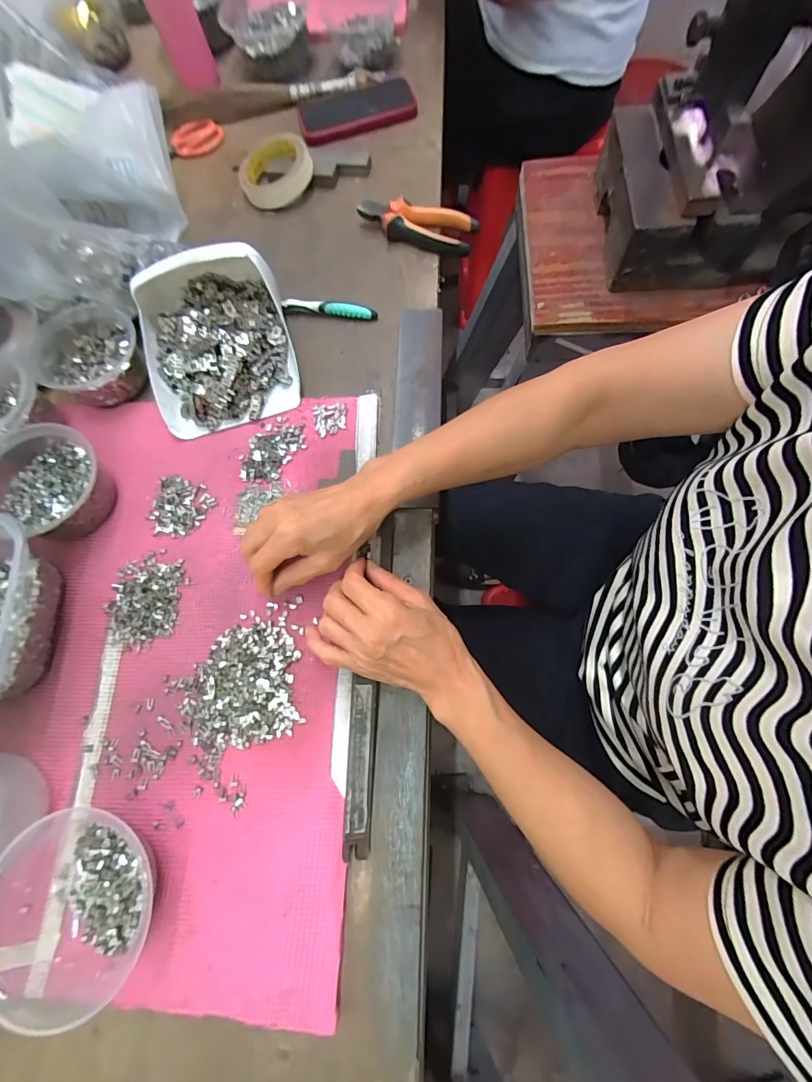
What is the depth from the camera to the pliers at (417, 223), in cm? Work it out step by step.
Opposite edges: (356, 210), (468, 243)
Physical span across the view ≈ 14.5 cm
Span in the image = √((468 − 356)² + (243 − 210)²) = 117 px
Focal length ≈ 420 px
Distance from the camera = focal length × physical span / span in the image = 420 × 14.5 / 117 = 52.1 cm
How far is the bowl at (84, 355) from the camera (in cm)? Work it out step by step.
Opposite edges: (35, 364), (145, 364)
Physical span across the view ≈ 12.2 cm
Span in the image = 145 − 35 = 110 px
Distance from the camera = focal length × physical span / span in the image = 420 × 12.2 / 110 = 46.6 cm
